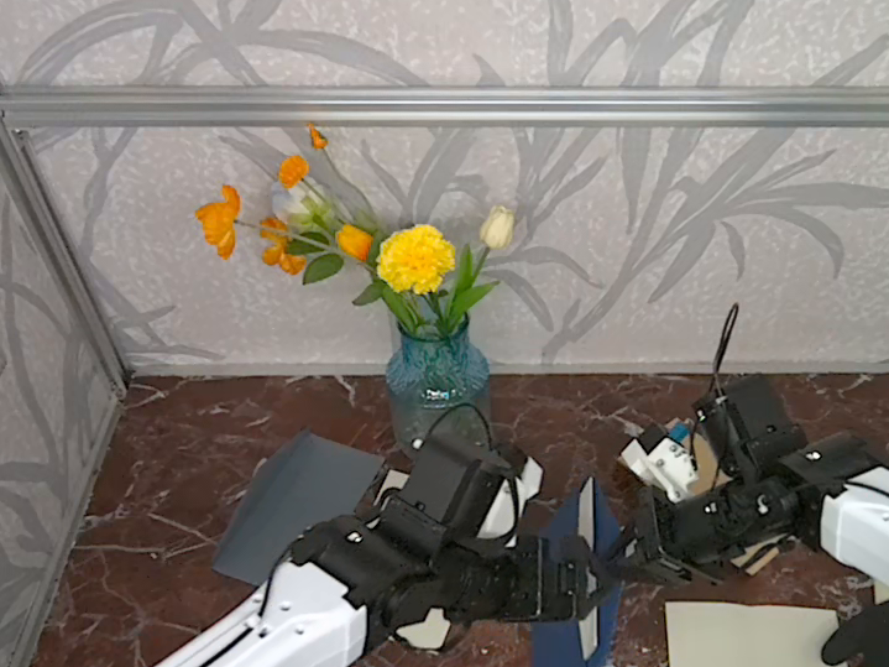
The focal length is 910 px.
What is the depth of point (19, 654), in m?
1.023
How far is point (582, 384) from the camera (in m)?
1.228
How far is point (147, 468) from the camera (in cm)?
113.4
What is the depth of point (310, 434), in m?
1.162
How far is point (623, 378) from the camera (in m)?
1.235
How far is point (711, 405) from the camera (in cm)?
72.7
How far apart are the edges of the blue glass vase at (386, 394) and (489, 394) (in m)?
0.120
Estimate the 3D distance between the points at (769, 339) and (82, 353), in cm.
92.0
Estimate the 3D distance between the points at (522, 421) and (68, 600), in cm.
57.2
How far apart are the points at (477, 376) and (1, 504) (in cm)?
55.1
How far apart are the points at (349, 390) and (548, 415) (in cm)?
26.9
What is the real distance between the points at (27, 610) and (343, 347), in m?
0.503
